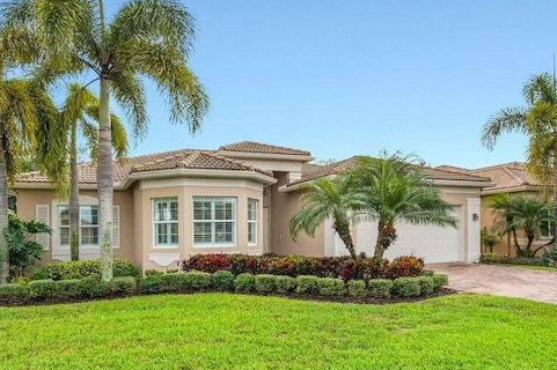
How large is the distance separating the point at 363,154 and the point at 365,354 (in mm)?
8441

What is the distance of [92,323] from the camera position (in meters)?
7.56

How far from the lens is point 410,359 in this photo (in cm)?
566

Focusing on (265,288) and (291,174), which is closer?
(265,288)

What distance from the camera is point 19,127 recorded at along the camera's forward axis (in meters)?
10.8

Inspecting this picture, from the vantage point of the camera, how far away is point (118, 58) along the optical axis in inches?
437

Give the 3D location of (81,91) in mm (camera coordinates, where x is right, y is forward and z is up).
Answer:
(-6120, 12332, 2893)

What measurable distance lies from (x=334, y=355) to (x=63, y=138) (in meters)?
10.5

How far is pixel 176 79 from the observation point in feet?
36.5

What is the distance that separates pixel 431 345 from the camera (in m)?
6.28

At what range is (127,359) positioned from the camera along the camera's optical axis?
18.2 ft

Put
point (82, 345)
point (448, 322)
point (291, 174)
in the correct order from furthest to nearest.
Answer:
point (291, 174) > point (448, 322) > point (82, 345)

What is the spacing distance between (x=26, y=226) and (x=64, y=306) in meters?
4.28

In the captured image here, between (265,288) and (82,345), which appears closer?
(82,345)

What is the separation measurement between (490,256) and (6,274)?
744 inches

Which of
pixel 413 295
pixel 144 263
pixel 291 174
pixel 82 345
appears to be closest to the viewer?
pixel 82 345

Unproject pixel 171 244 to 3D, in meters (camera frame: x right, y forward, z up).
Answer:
(-3.66, 13.72, -2.05)

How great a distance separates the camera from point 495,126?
63.4ft

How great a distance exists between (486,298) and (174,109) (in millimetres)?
9546

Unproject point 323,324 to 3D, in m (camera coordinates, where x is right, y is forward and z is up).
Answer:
(0.83, 7.51, -2.58)

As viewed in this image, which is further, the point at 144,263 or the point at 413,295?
the point at 144,263

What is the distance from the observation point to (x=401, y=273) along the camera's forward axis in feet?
36.4

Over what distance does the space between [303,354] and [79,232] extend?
40.1 feet
